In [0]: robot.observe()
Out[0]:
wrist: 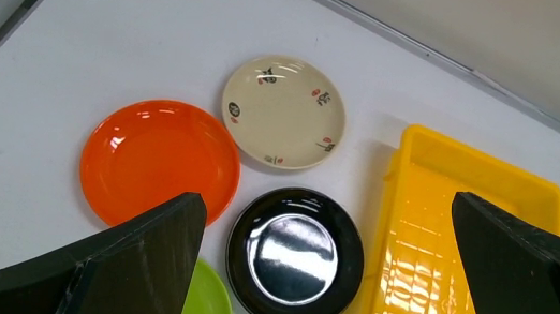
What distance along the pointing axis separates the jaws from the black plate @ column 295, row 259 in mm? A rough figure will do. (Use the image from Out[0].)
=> 115 mm or so.
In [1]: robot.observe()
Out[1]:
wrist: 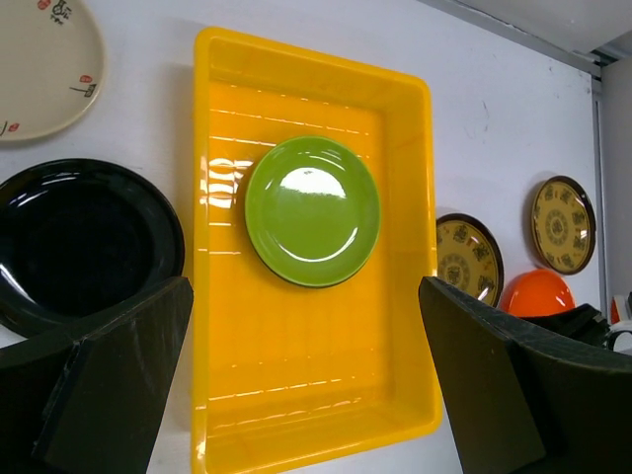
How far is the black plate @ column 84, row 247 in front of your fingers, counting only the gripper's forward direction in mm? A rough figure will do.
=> Close to 114 mm.
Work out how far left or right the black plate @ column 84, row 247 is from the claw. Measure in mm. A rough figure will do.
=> Estimate: 186 mm left.
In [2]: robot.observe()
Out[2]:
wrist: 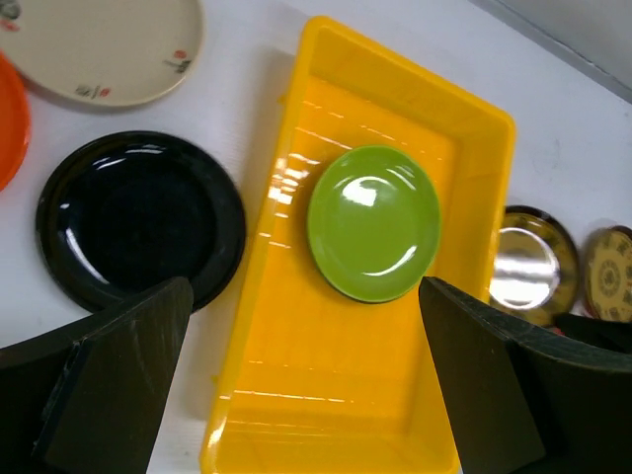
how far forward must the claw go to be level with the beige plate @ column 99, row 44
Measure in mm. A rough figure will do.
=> About 224 mm.
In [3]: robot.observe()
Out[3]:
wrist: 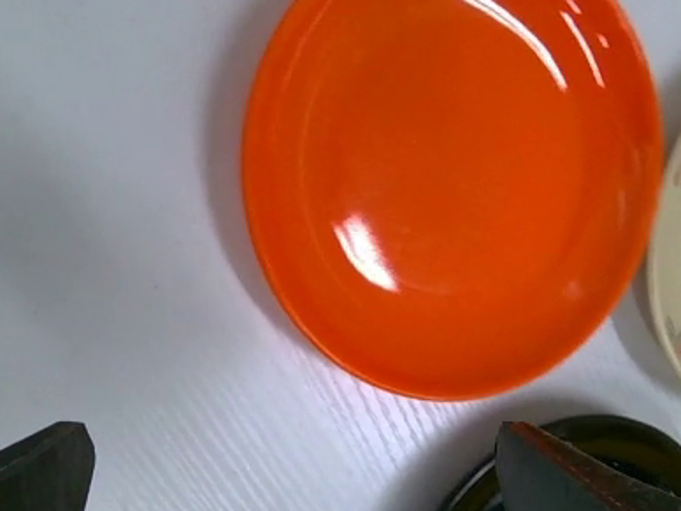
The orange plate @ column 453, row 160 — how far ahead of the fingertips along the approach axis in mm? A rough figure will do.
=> Around 116 mm to go.
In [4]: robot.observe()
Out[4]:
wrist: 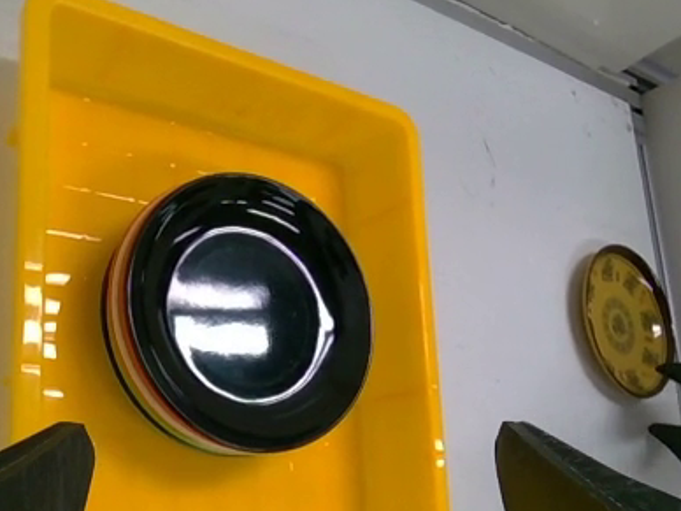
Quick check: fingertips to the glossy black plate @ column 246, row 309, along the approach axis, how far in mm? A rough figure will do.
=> About 169 mm along the axis.
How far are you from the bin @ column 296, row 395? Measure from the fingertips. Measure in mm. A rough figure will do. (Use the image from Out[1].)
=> Distance is 277 mm.
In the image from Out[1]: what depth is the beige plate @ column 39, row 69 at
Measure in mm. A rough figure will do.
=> It's 312 mm away.
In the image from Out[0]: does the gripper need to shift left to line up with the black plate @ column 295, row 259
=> Yes
